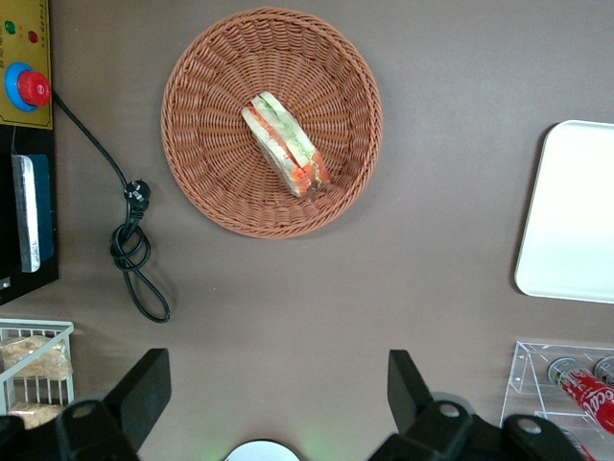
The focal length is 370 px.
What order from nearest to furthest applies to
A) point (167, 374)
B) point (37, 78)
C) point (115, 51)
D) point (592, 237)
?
point (167, 374), point (37, 78), point (115, 51), point (592, 237)

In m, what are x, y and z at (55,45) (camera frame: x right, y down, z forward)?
(-0.360, -0.268, 0.524)

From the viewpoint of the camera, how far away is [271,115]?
0.476 meters

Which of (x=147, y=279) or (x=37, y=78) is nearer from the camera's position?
(x=37, y=78)

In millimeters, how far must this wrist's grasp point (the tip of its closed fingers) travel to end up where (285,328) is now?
457

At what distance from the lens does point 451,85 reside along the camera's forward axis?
526 mm

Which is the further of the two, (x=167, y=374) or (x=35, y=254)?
(x=35, y=254)

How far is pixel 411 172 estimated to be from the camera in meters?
0.552

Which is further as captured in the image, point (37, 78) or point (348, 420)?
point (348, 420)

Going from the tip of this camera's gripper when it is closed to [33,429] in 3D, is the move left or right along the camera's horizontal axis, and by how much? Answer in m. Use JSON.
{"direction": "left", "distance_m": 0.064}

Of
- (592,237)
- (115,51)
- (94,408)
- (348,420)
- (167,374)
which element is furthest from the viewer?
(348,420)

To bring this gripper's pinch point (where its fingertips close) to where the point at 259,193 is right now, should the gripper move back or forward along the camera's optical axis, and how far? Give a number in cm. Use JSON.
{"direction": "forward", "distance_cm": 38.5}

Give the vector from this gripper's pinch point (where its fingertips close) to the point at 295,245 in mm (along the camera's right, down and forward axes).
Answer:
(-11, -37, 414)

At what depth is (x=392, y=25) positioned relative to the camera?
20.11 inches

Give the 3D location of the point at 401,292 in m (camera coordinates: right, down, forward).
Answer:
(0.146, 0.090, 0.591)

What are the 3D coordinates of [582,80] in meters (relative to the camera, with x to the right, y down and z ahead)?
(0.384, -0.218, 0.521)

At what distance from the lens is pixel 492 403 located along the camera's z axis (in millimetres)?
629

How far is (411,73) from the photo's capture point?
0.523 metres

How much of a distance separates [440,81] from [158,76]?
1.319ft

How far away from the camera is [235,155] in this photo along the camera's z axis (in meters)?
0.538

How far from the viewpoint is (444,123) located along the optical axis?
536 millimetres

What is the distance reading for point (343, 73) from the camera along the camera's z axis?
49.6cm

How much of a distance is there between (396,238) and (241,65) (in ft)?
1.104

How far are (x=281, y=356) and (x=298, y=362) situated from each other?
0.030 m

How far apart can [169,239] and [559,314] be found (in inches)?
24.89

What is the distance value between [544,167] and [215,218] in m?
0.481

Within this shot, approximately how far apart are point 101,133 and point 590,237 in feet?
2.467
